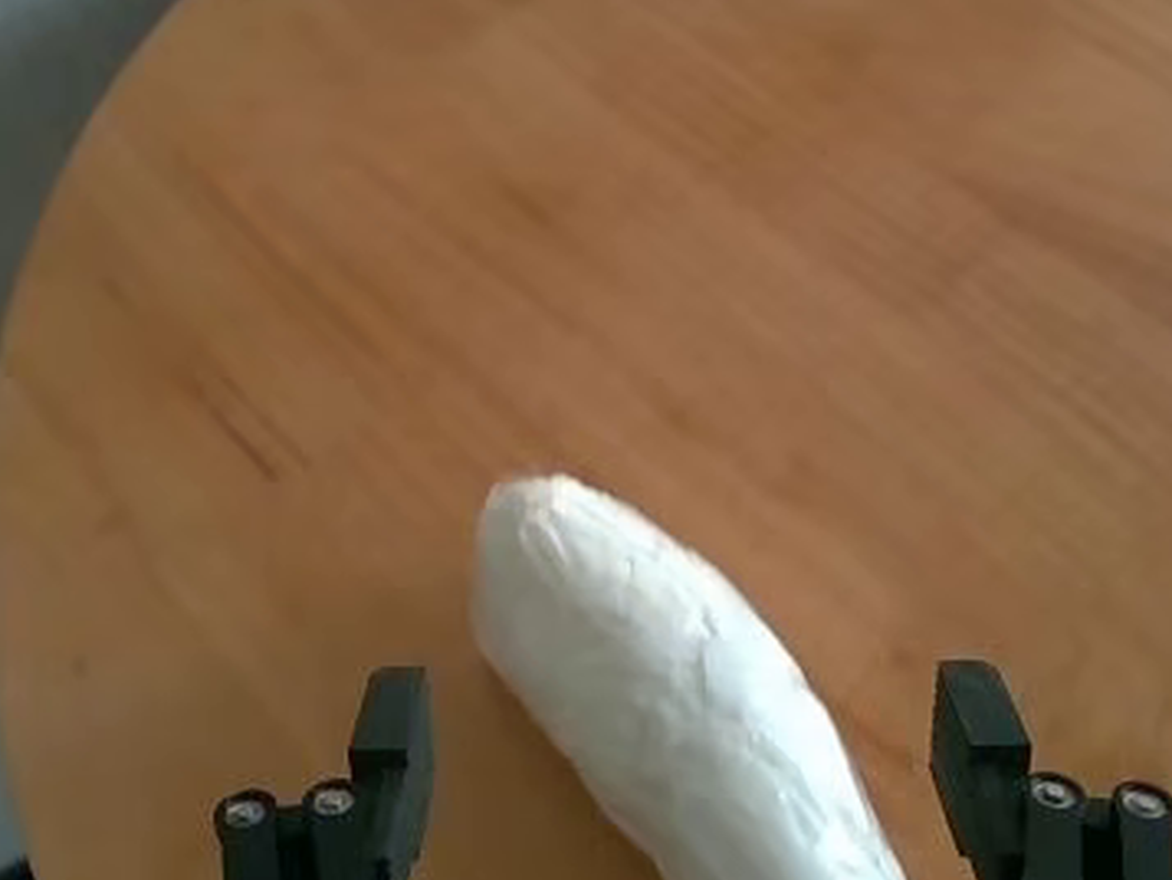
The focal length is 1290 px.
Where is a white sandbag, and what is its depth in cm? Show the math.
Location: (641, 661)
Edges: (602, 807), (792, 660)
Size in pixels = √((792 - 602)² + (807 - 660)²) = 240 px
True size ≈ 4.4 cm
Distance = focal length · true size / size in pixels = 1290 · 4.4 / 240 = 23.7 cm
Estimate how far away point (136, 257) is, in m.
0.364
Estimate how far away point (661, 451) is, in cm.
31.8
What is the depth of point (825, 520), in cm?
30.4
